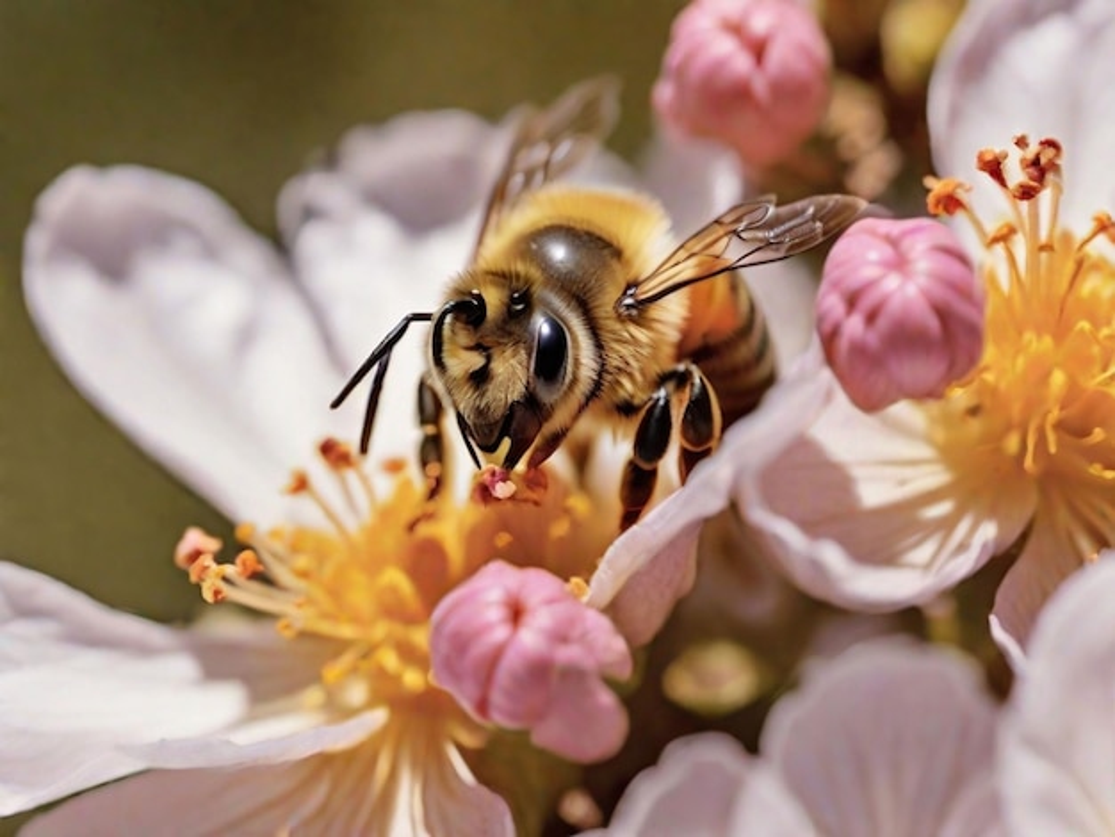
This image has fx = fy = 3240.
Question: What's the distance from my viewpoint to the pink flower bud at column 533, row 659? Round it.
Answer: 7 centimetres

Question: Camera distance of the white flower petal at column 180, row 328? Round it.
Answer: 8 centimetres

